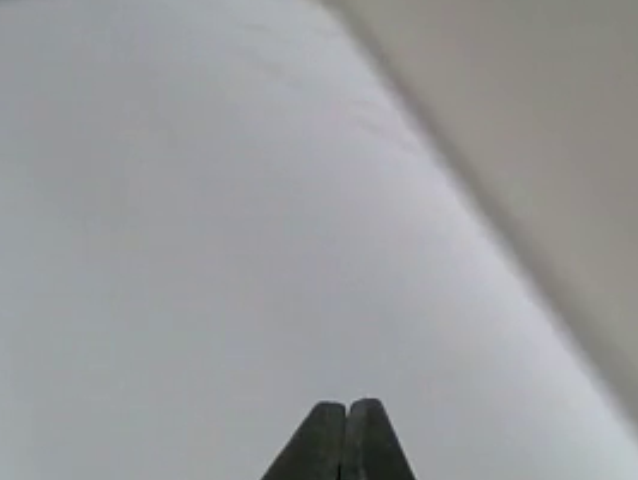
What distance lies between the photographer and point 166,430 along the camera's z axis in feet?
1.78

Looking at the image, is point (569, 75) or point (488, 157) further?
point (488, 157)

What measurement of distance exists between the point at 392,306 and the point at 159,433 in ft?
0.57

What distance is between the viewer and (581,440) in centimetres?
58.7

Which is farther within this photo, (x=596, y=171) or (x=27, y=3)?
(x=27, y=3)

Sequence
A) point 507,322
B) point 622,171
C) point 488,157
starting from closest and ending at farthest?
point 622,171 < point 507,322 < point 488,157

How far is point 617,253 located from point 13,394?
15.01 inches

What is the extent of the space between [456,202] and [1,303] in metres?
0.32

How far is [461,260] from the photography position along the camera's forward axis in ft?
2.15

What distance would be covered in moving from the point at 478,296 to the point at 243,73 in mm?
243

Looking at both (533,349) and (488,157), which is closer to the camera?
(533,349)

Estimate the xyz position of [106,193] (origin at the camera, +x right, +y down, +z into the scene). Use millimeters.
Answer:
(-137, -30, 632)

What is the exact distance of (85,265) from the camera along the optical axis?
597mm

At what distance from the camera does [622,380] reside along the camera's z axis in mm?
621

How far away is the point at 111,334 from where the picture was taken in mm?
572

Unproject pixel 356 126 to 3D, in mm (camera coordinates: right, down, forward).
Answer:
(29, -84, 710)

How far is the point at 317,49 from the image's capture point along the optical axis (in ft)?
2.46

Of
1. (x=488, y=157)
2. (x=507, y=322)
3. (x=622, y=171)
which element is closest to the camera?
(x=622, y=171)

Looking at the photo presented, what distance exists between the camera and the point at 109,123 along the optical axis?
26.26 inches

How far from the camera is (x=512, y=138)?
0.67 m

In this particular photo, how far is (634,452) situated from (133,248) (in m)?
0.34

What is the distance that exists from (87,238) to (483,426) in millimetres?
274

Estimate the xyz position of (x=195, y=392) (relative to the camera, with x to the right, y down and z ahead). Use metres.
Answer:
(-0.072, 0.090, 0.559)
